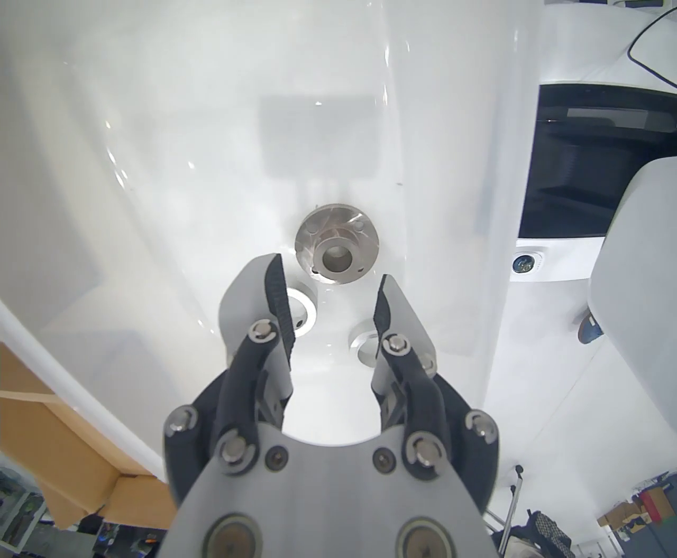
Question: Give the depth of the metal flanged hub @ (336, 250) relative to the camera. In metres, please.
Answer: Approximately 0.163 m.

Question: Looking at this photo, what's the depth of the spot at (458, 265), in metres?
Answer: Approximately 0.186 m.

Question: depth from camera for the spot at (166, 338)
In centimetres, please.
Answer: Approximately 22.5 cm.

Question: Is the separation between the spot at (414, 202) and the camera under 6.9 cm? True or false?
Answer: False.

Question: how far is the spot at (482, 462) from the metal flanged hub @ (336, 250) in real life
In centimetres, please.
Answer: Approximately 12.6 cm.

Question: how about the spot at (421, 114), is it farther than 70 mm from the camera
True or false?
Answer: True.

